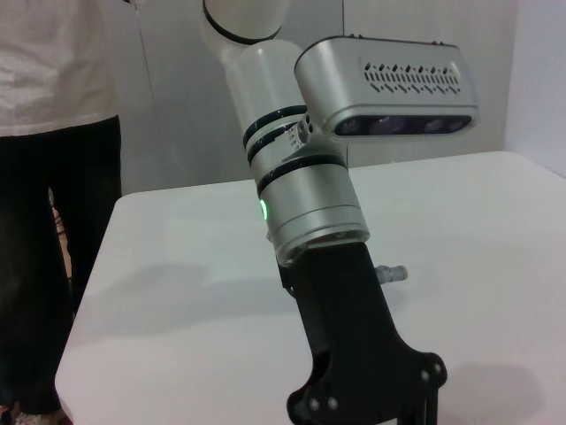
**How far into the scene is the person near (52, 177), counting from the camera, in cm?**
127.1 cm

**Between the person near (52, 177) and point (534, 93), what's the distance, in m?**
1.041 m

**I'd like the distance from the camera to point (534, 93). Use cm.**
73.7 cm

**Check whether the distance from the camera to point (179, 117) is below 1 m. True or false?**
False

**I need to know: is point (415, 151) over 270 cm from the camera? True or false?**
False

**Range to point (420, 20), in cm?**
132.2 cm

